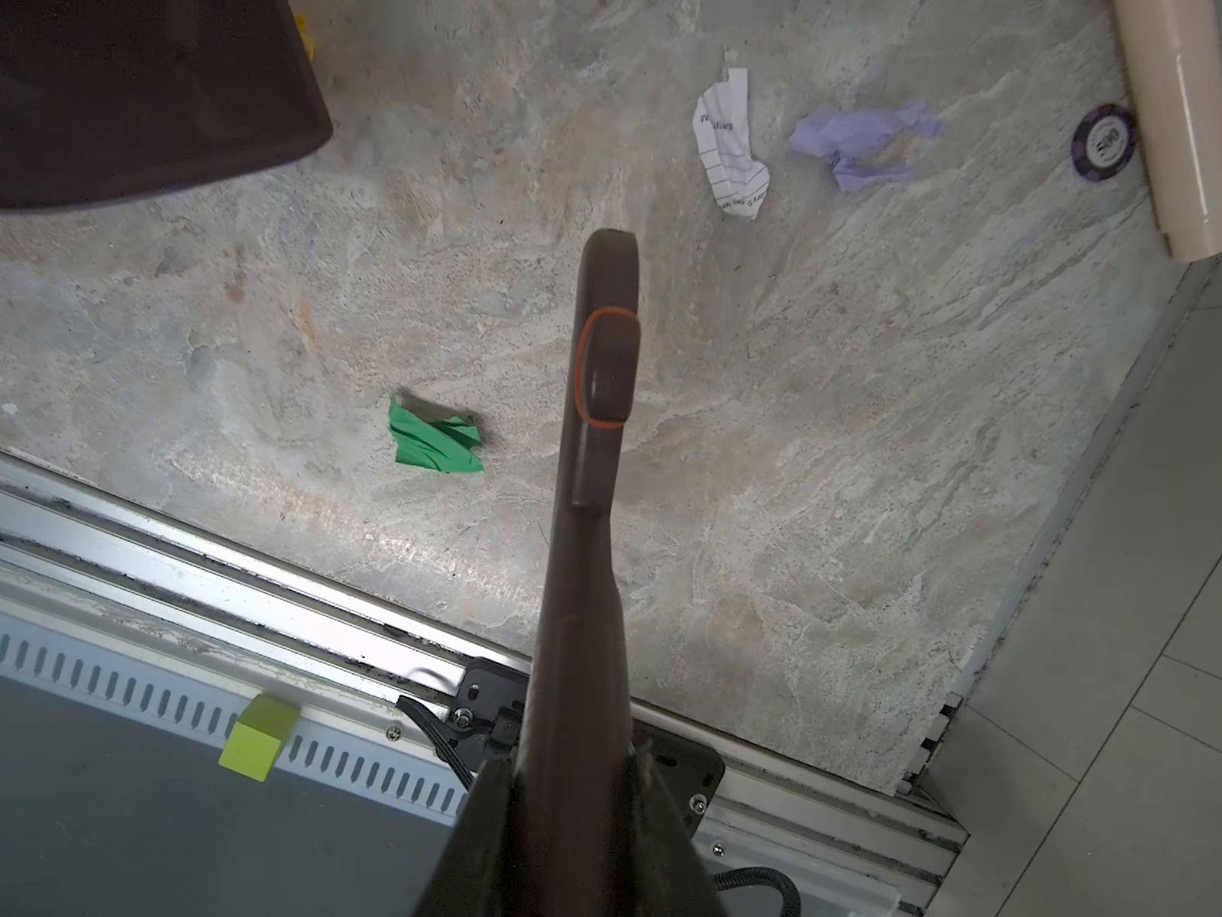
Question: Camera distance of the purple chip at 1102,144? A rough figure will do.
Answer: Close to 32 centimeters.

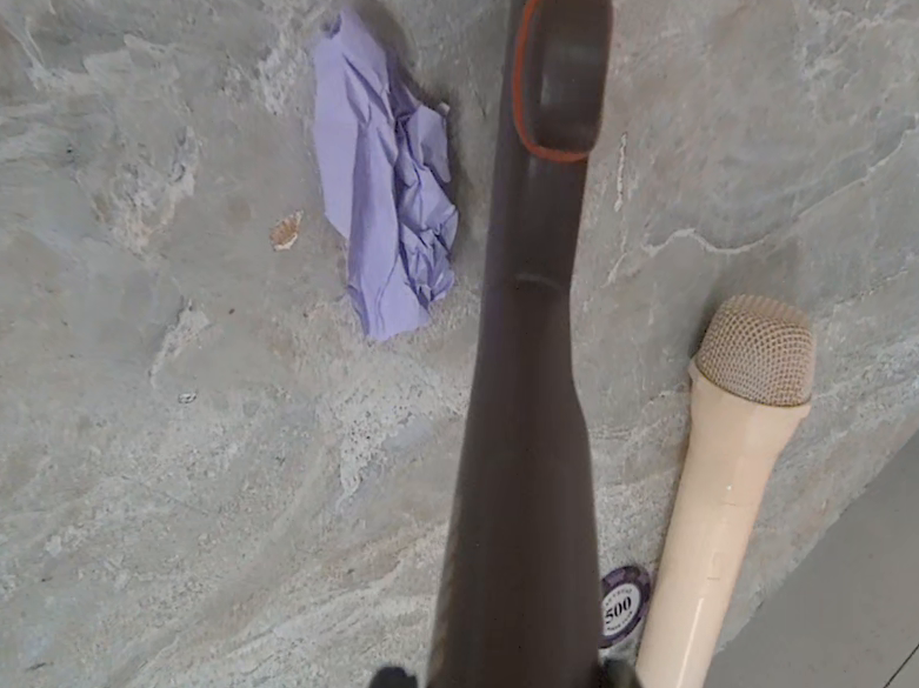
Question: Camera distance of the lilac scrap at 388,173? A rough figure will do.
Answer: Close to 23 centimeters.

